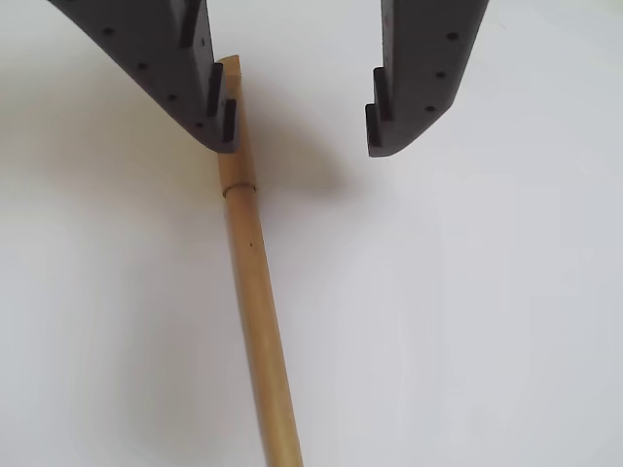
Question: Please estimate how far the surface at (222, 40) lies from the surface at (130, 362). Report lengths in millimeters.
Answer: It comes to 167 millimeters.

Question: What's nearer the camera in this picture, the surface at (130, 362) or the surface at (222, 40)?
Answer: The surface at (130, 362), it seems.

